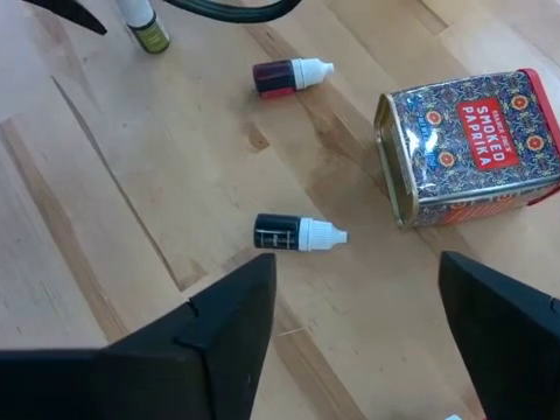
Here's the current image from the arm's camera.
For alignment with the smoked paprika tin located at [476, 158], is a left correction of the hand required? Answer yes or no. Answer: no
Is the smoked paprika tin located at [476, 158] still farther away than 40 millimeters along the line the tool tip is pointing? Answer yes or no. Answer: yes
